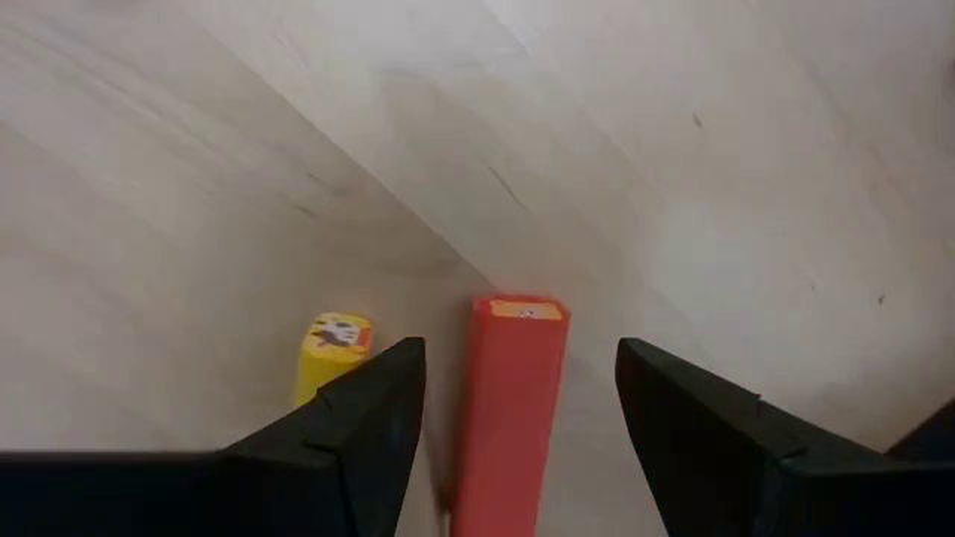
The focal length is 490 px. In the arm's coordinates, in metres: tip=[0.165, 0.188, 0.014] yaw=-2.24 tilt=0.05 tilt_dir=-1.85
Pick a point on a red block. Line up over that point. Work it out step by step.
Red block: pixel (508, 433)
Spot straight below the gripper: (518, 324)
Offset right in the picture ≈ -0.002 m
Offset up in the picture ≈ -0.033 m
Picture right, in the arm's axes = (cos(yaw), sin(yaw)) = (cos(-2.24), sin(-2.24)) = (-0.620, -0.784)
Picture up, in the arm's axes = (-sin(yaw), cos(yaw)) = (0.784, -0.620)
Move = offset right × picture right + offset up × picture up = -0.002 × (-0.620, -0.784) + (-0.033) × (0.784, -0.620) = (-0.025, 0.022) m
Target = tip + move = (0.165, 0.188) + (-0.025, 0.022) = (0.140, 0.210) m
Length of the move = √((-0.025)² + 0.022²) = 0.033 m
Lined up already (within 0.02 m)? 0.033 ≥ 0.02, so no
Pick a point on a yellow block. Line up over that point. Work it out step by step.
Yellow block: pixel (332, 351)
Spot straight below the gripper: (518, 324)
Offset right in the picture ≈ -0.045 m
Offset up in the picture ≈ -0.003 m
Picture right, in the arm's axes = (cos(yaw), sin(yaw)) = (cos(-2.24), sin(-2.24)) = (-0.620, -0.784)
Picture up, in the arm's axes = (-sin(yaw), cos(yaw)) = (0.784, -0.620)
Move = offset right × picture right + offset up × picture up = -0.045 × (-0.620, -0.784) + (-0.003) × (0.784, -0.620) = (0.026, 0.037) m
Target = tip + move = (0.165, 0.188) + (0.026, 0.037) = (0.191, 0.225) m
Length of the move = √(0.026² + 0.037²) = 0.045 m
Lined up already (within 0.02 m)? 0.045 ≥ 0.02, so no
